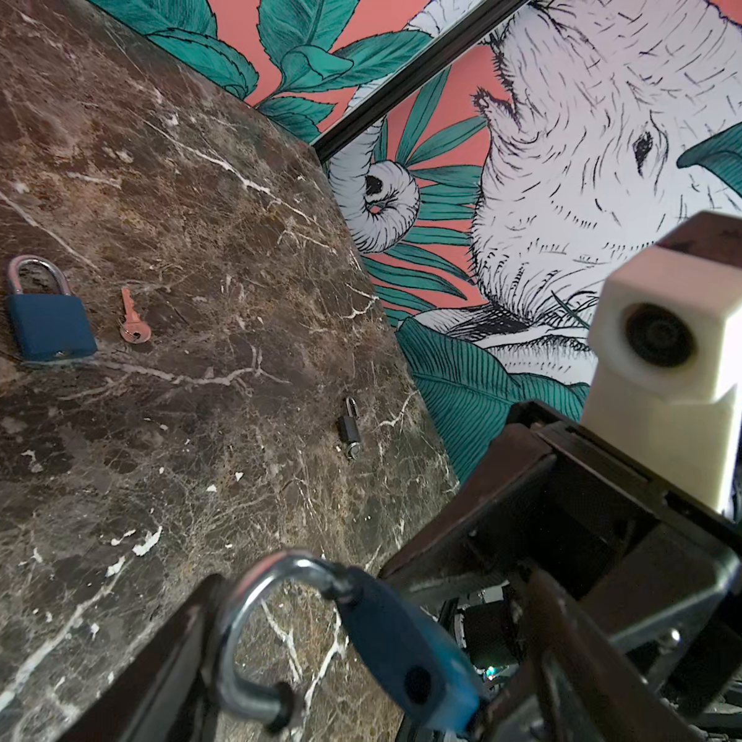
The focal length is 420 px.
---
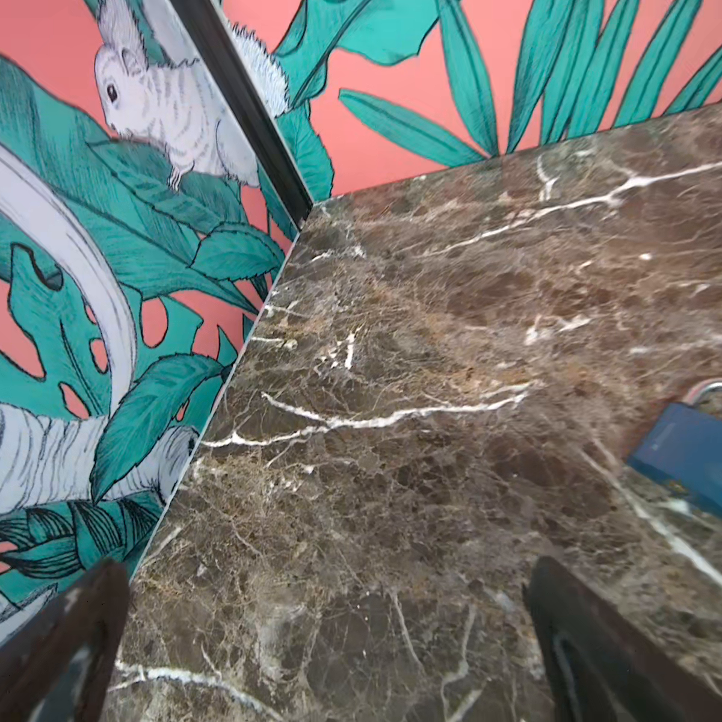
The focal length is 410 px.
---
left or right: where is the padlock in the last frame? right
